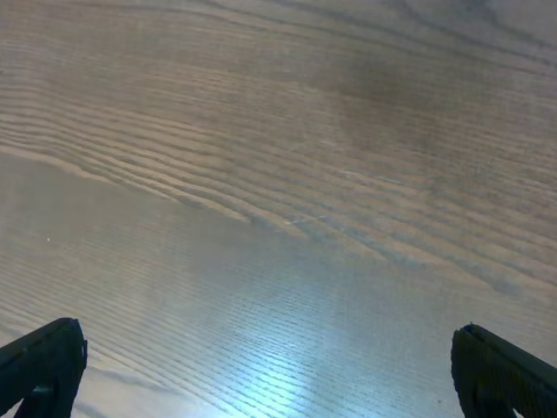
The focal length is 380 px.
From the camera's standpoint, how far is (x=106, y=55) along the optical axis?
16.48 inches

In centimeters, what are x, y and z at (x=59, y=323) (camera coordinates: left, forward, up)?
(5.1, 8.6, -2.7)

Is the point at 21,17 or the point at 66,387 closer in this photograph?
the point at 66,387

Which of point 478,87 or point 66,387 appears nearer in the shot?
point 66,387

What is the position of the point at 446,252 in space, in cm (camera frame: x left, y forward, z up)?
(-14.7, 33.3, -3.8)

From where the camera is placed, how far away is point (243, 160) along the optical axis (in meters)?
0.376

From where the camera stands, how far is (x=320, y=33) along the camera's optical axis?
0.373 metres

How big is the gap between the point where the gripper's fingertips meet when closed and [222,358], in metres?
0.295

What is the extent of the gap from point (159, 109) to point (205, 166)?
84 millimetres

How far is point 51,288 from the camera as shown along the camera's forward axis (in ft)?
1.332

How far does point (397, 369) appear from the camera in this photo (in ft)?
1.090

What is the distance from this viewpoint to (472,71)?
342 mm

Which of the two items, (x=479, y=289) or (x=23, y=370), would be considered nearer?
(x=23, y=370)

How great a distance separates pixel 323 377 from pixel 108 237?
10.25 inches

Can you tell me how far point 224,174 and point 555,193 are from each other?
29.5 cm

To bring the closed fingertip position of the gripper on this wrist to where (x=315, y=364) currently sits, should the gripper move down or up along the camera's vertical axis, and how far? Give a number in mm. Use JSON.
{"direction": "down", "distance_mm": 108}

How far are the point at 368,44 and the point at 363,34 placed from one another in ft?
0.039

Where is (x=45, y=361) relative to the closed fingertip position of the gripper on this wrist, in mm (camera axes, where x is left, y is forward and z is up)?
(47, -16, 1)

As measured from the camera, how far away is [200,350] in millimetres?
368

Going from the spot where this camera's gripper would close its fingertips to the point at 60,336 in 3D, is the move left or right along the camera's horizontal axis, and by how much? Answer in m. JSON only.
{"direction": "left", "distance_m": 0.047}

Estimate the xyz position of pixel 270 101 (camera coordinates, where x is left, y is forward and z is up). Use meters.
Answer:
(0.008, 0.377, 0.107)

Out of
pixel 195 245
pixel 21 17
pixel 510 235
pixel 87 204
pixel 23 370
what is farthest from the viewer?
pixel 21 17

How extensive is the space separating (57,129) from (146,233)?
16.8cm

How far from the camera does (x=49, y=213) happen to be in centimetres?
41.5

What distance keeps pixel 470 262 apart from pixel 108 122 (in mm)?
390

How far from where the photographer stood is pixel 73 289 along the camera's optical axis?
401mm

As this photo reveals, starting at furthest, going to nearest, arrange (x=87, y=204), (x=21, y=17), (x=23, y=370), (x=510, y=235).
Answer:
(x=21, y=17)
(x=87, y=204)
(x=510, y=235)
(x=23, y=370)
